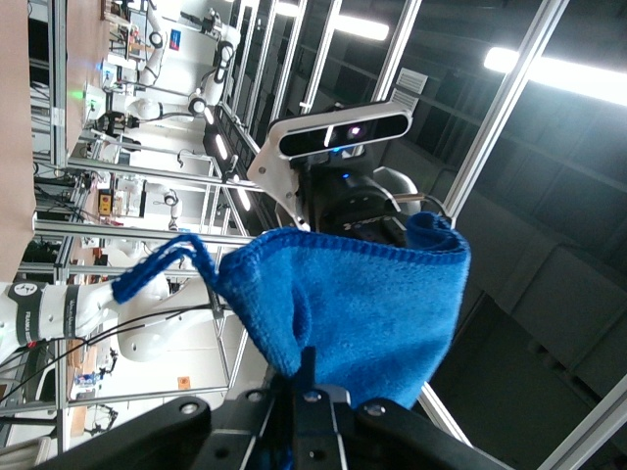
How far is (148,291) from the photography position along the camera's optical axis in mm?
917

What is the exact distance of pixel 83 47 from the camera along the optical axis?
230.9 cm

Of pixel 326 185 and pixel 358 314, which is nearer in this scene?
pixel 358 314

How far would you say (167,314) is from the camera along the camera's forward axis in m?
0.889

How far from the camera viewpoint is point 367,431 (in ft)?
0.349

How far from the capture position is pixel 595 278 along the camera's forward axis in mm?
2081

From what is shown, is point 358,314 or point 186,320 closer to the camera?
point 358,314

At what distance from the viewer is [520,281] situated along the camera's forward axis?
2.494m

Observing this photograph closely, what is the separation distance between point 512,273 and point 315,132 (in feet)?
8.694

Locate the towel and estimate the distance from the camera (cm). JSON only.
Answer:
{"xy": [362, 308], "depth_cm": 14.7}

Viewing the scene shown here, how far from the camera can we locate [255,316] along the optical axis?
0.121 m

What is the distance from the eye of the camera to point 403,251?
146 millimetres

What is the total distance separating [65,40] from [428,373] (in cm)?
223.6

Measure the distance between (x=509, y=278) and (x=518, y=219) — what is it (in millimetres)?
403

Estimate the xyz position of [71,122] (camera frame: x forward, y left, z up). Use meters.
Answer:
(1.994, 1.301, 0.617)

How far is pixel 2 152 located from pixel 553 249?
103.37 inches

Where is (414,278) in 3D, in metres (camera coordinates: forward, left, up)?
(0.150, -0.039, -0.016)

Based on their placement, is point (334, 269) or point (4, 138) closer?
point (334, 269)
